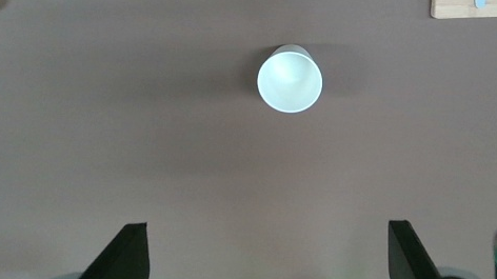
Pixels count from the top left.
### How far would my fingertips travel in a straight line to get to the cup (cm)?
37.9 cm

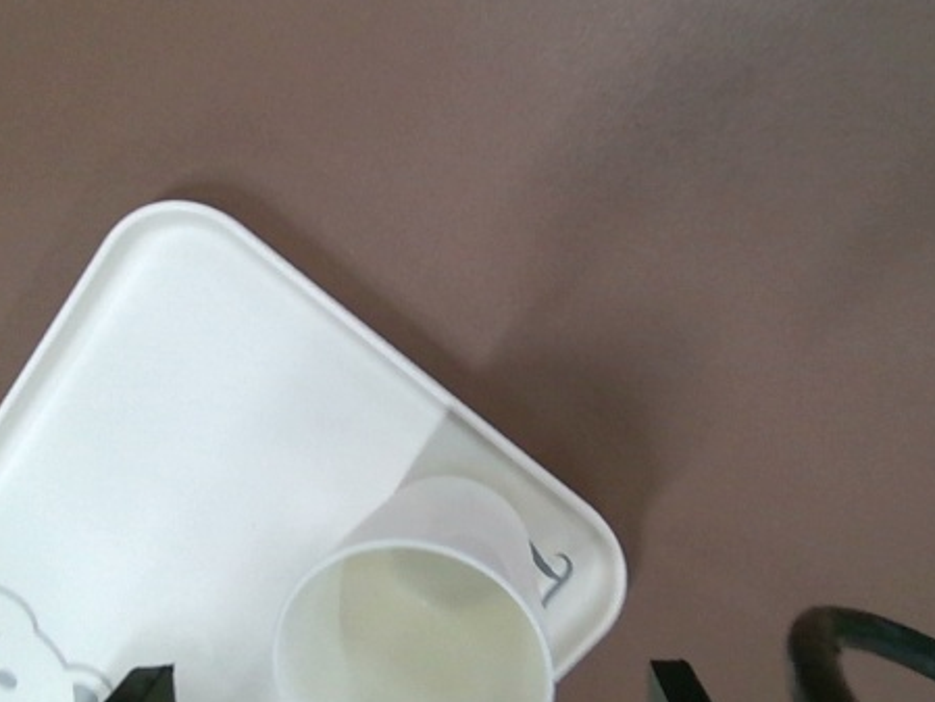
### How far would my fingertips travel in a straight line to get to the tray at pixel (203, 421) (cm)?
15.9 cm

